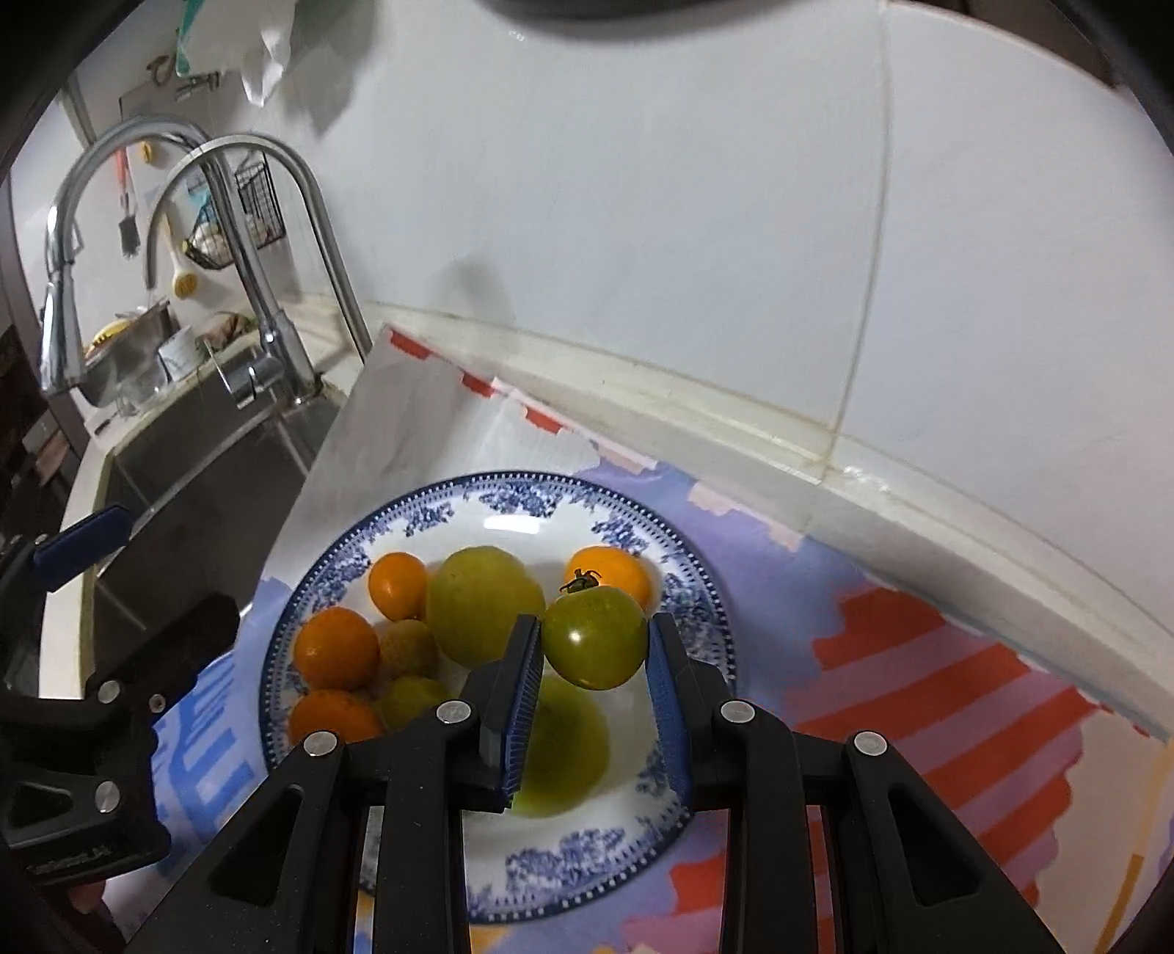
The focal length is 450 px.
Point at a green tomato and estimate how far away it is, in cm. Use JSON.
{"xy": [593, 630], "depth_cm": 11.1}
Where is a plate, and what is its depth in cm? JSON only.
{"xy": [527, 869], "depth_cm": 11.6}
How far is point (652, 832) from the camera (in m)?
0.122
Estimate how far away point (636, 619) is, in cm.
11.6
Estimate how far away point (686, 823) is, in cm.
12.2
